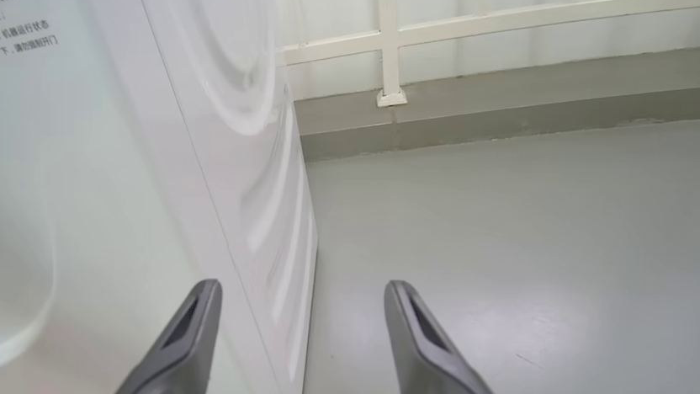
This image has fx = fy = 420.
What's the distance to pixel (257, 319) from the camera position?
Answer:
Close to 0.343 m.
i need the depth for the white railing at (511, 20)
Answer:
I'd say 0.983 m.
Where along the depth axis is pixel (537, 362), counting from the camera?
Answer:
I'd say 0.534 m.
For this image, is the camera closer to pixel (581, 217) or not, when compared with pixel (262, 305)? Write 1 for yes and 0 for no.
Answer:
0
